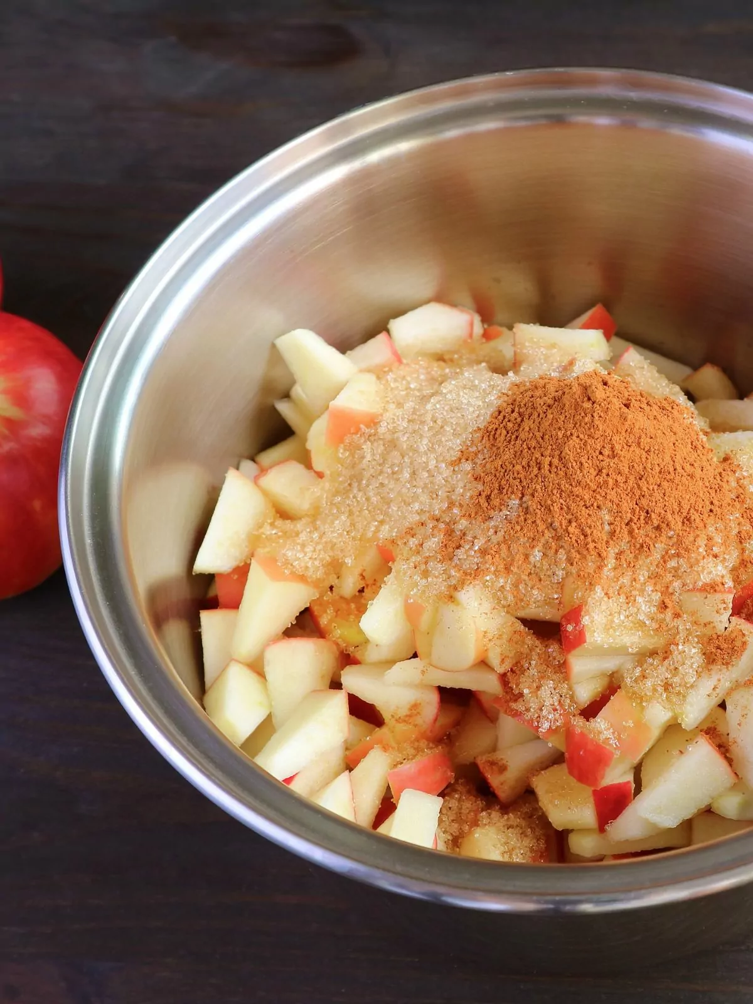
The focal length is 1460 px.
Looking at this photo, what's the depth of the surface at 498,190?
Looks like 367 millimeters.
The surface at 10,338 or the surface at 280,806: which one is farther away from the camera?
The farther one is the surface at 10,338.
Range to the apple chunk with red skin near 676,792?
It's 292 millimeters away.
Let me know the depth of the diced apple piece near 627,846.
298 millimeters or so.
